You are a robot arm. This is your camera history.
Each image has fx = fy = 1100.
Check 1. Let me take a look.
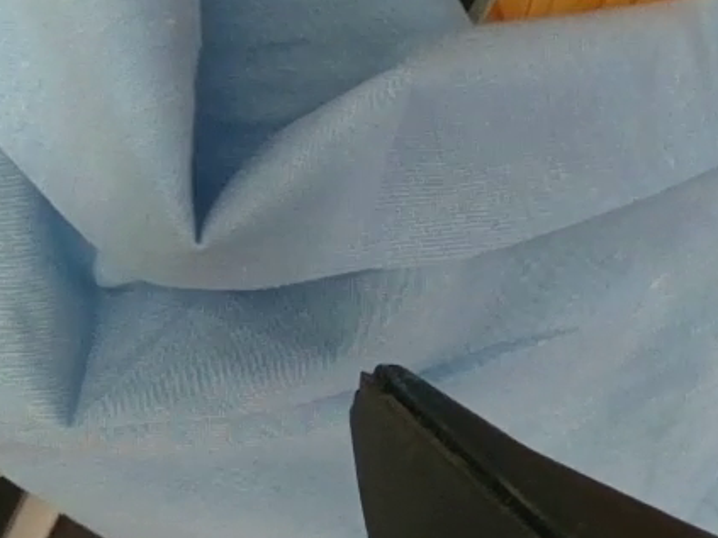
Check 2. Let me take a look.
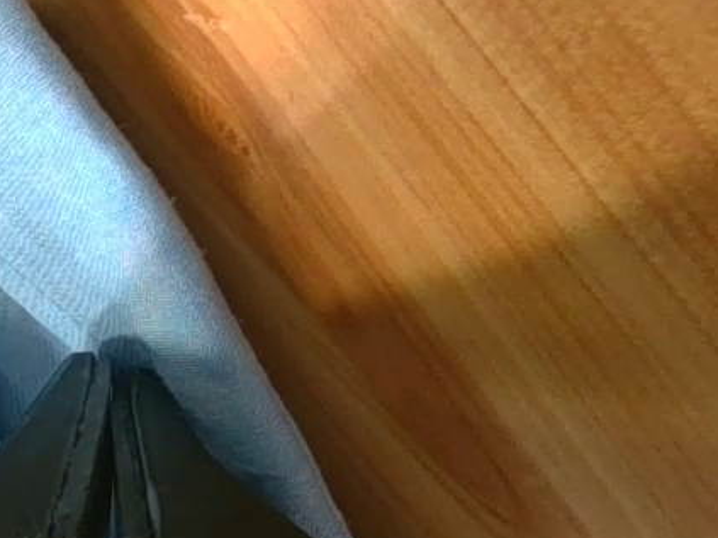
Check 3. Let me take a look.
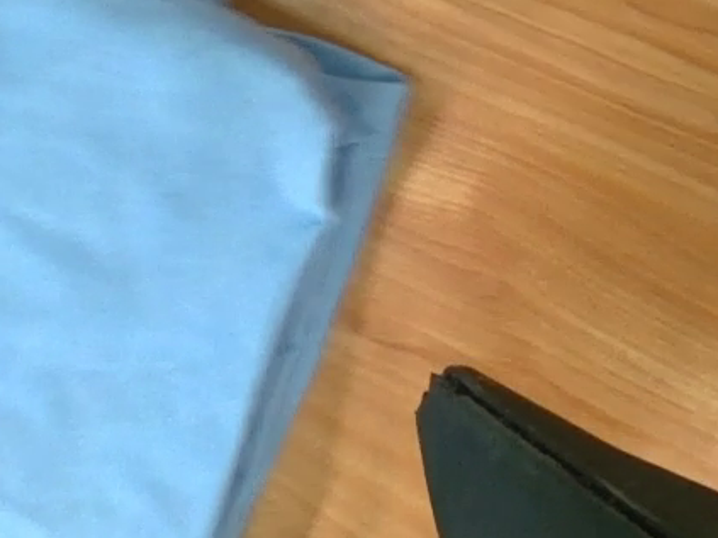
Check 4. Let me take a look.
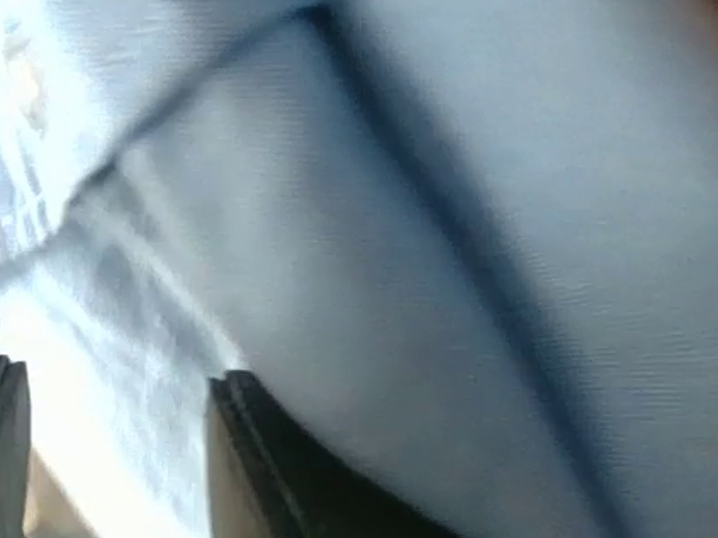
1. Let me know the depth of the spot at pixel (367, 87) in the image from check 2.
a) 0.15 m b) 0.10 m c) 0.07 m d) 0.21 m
b
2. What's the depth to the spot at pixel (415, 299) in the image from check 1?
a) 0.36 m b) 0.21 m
b
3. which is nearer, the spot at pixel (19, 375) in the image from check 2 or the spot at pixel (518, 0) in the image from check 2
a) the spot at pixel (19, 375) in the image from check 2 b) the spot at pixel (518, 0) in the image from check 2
b
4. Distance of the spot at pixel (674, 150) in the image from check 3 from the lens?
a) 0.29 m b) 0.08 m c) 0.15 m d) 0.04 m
a
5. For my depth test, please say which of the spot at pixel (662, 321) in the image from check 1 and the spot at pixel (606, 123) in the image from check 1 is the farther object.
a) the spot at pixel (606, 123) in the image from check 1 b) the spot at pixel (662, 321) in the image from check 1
b
